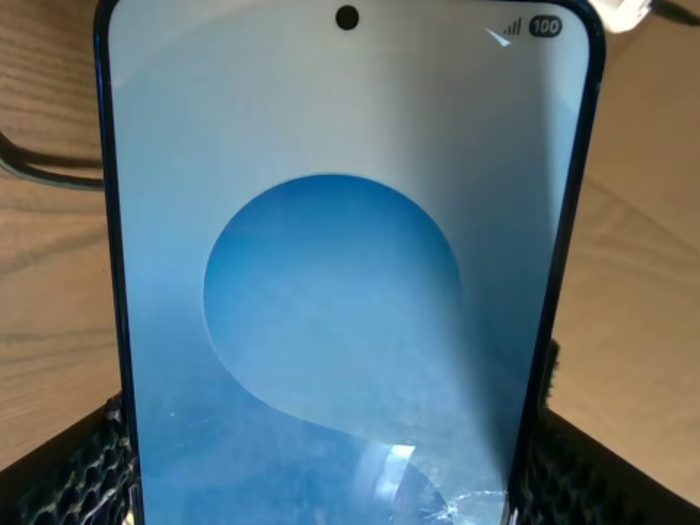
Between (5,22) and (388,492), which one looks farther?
(5,22)

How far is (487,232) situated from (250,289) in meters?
0.041

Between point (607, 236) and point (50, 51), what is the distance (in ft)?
2.659

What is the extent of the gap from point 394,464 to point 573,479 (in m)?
0.031

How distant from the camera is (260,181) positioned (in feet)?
0.246

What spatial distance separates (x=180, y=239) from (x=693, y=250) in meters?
0.834

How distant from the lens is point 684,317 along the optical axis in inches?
28.78

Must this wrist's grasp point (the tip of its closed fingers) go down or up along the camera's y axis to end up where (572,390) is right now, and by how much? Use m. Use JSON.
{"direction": "down", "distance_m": 0.183}

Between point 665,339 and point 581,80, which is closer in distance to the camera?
point 581,80

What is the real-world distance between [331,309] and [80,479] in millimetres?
51

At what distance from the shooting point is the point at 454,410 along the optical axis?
0.088 metres

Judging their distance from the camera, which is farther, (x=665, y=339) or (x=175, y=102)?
(x=665, y=339)

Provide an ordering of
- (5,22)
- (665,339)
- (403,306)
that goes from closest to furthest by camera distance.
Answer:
(403,306)
(5,22)
(665,339)

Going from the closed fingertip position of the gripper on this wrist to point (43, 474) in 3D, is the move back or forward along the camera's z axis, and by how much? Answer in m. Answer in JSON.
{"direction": "back", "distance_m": 0.028}

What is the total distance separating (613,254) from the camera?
77.1 centimetres

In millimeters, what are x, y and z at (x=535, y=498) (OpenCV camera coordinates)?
(34, 44, 89)

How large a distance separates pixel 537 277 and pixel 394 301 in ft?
0.079

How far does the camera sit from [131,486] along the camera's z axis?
0.090 m

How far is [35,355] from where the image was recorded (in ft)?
0.711

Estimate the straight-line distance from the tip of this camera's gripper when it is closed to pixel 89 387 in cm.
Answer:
23.3

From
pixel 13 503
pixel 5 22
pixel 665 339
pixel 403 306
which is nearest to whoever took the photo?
pixel 13 503

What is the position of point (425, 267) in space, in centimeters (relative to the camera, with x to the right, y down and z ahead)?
(1.2, 0.1, 8.0)

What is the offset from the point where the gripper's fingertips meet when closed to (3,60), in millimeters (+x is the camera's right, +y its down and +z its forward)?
(-90, -90, 30)

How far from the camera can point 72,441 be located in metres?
0.076

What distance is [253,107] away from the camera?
72mm

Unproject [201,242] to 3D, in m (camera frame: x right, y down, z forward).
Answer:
(-0.024, -0.003, 0.077)

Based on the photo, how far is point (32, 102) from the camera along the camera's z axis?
13.8 cm
